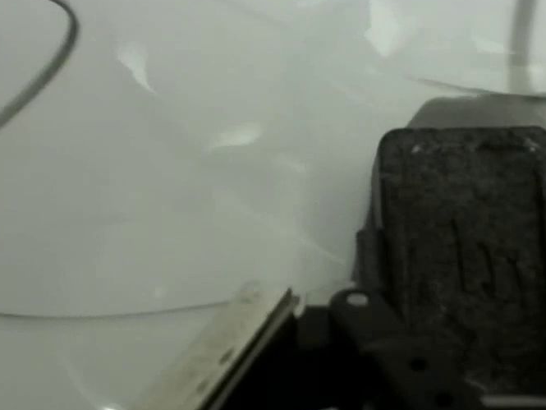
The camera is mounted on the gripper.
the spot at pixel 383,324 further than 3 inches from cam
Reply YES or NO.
YES
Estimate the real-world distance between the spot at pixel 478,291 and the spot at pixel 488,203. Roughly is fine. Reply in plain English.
roughly 1 inch
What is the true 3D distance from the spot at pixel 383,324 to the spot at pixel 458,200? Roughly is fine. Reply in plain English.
I get 3 inches.
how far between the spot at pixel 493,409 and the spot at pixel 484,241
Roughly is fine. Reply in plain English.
~3 inches
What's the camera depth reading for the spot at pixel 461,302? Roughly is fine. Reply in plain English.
About 6 inches.
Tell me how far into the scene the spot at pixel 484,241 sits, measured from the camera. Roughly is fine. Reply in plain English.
I'd say 6 inches.
